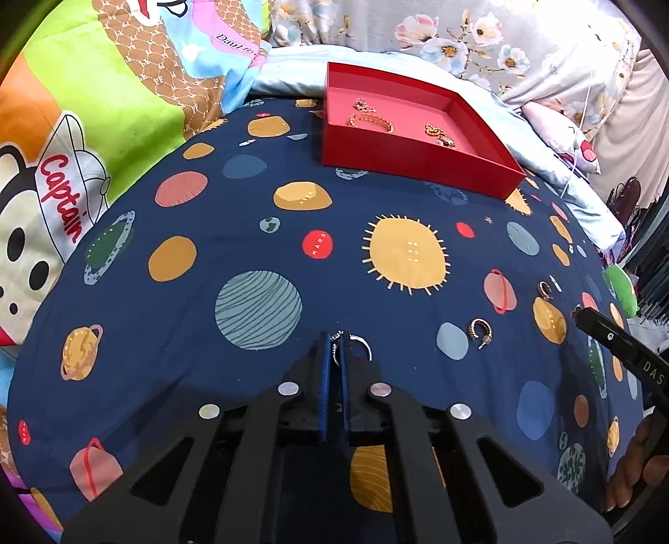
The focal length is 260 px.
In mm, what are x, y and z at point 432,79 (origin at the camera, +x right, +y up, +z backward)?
(389, 762, -756)

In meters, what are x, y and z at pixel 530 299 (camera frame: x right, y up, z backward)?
(0.169, -0.024, -0.174)

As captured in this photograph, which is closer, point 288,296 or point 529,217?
point 288,296

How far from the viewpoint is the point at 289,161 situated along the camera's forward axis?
0.231m

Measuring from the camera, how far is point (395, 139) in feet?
0.681

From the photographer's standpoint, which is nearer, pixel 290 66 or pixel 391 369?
pixel 391 369

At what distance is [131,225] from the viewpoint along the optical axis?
0.152 metres

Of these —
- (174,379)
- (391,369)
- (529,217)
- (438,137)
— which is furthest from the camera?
(438,137)

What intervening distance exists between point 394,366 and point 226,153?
0.248m

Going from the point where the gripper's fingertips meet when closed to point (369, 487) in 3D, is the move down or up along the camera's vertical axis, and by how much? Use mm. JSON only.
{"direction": "down", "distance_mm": 63}

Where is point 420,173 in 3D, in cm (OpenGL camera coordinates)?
(8.8, 10.1, -24.0)

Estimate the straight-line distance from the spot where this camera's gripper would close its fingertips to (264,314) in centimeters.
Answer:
3.9

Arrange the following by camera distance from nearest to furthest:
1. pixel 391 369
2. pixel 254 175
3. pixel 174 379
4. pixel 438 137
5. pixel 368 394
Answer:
1. pixel 368 394
2. pixel 174 379
3. pixel 391 369
4. pixel 254 175
5. pixel 438 137

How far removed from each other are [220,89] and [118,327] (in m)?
0.362

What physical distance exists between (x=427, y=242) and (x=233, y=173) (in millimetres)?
176

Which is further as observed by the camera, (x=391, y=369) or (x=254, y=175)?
(x=254, y=175)

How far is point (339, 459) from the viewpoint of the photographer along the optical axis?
0.306 feet

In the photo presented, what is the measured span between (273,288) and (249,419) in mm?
88

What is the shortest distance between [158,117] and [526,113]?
1403 mm

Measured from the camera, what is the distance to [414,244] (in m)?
0.184

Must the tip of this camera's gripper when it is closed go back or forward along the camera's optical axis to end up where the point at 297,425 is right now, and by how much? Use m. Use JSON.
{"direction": "back", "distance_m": 0.067}

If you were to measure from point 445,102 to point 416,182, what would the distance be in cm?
27.7

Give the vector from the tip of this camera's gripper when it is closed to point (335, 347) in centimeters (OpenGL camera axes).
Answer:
(0.1, -0.3, 0.6)

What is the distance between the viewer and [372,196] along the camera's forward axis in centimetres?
21.4

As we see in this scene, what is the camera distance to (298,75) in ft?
1.223

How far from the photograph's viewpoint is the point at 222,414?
63mm

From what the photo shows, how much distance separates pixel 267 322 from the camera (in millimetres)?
130
